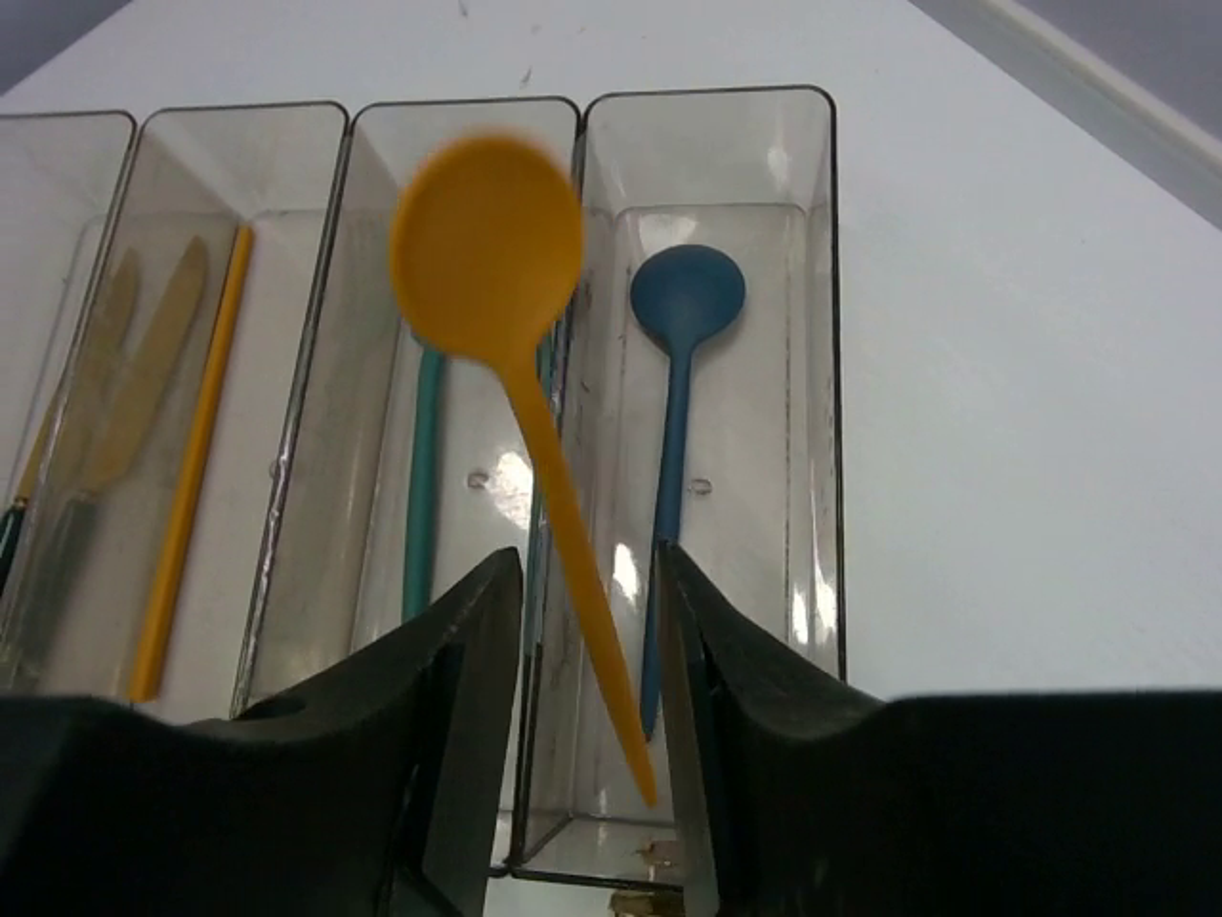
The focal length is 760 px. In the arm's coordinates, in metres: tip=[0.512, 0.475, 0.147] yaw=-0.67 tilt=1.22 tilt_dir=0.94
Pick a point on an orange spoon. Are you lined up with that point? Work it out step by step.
Orange spoon: at (485, 234)
Where the gripper would land, going straight down: (635, 631)
Error right in the picture: about -0.014 m
Error up in the picture: about 0.054 m
Picture right, in the arm's axes = (cos(yaw), sin(yaw)) = (cos(-0.67), sin(-0.67)) = (0.784, -0.621)
Picture up, in the arm's axes = (-sin(yaw), cos(yaw)) = (0.621, 0.784)
Move = error right * picture right + error up * picture up = -0.014 * (0.784, -0.621) + 0.054 * (0.621, 0.784) = (0.023, 0.051) m
New position = tip + move = (0.512, 0.475) + (0.023, 0.051) = (0.535, 0.526) m
Length of the move = sqrt(0.023^2 + 0.051^2) = 0.056 m
Lined up (within 0.02 m)? 0.056 >= 0.02, so no
